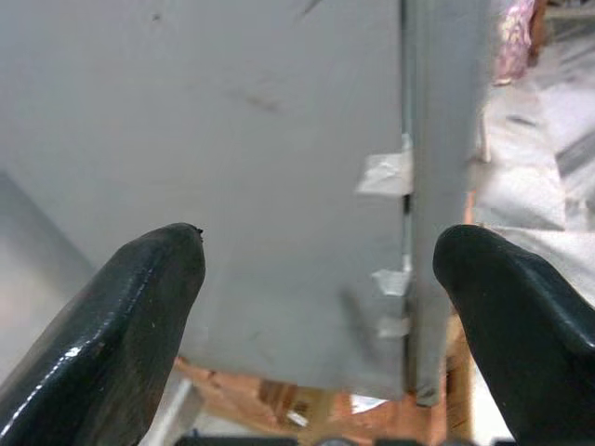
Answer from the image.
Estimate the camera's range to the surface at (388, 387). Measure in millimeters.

525

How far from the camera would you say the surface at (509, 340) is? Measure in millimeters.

73

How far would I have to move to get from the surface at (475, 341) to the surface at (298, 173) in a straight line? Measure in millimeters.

197

